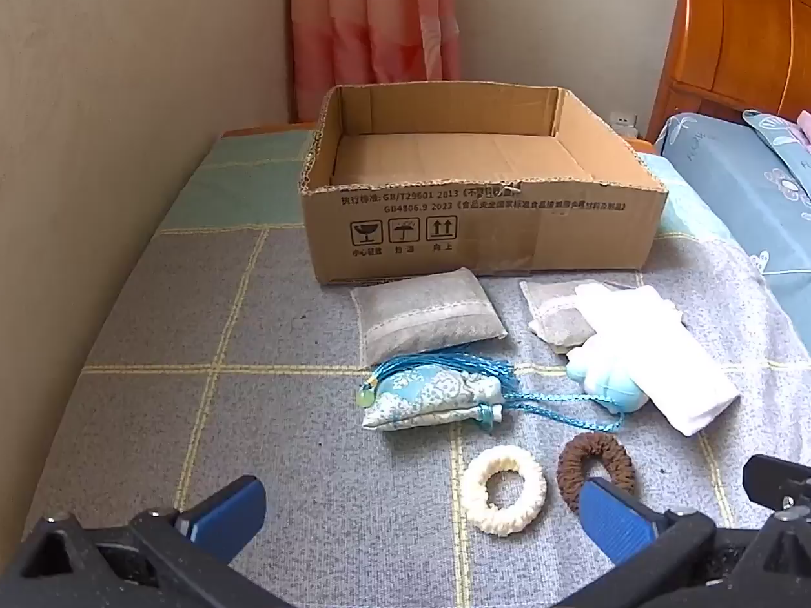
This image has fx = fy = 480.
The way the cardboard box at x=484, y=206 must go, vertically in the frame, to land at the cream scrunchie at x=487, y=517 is down.
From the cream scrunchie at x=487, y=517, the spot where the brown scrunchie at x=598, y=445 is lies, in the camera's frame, 62 mm to the right, 30 mm up and 23 mm forward.
